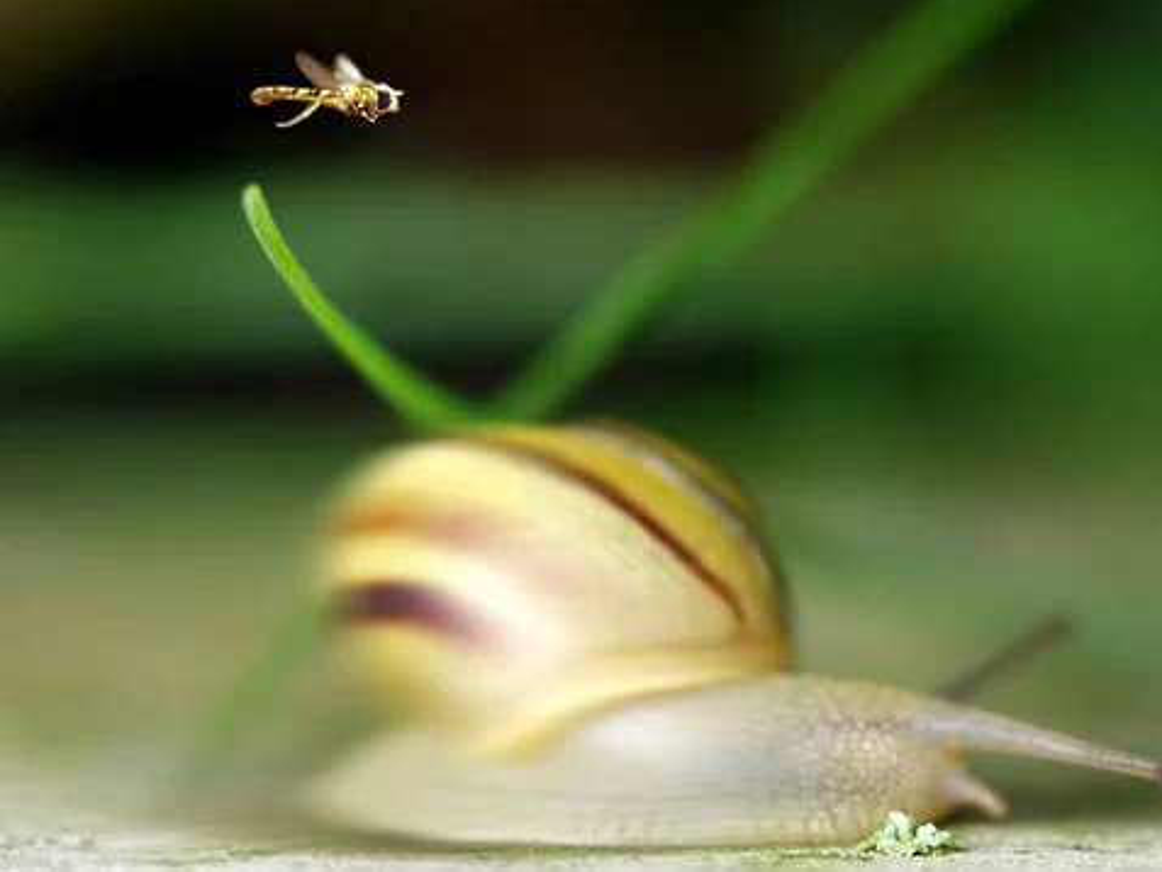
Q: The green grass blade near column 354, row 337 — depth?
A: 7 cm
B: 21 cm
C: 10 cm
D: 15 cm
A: D
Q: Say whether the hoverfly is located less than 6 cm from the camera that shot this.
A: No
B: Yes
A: A
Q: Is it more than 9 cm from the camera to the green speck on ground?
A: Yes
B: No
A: A
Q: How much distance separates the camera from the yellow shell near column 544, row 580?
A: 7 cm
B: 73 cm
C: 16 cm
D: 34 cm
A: C
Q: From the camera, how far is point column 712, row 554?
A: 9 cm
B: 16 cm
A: B
